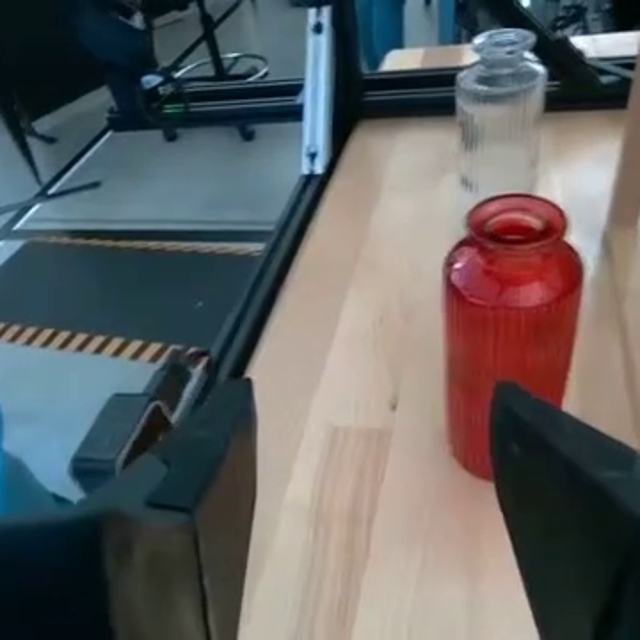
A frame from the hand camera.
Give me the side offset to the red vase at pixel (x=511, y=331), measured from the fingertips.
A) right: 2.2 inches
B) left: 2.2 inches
A
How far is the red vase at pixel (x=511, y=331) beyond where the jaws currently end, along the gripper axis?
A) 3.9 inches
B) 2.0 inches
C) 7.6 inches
A
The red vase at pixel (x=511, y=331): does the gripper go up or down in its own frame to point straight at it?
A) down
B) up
A
